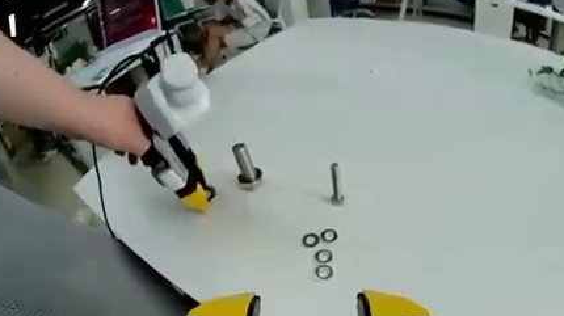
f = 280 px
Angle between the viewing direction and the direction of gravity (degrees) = 52
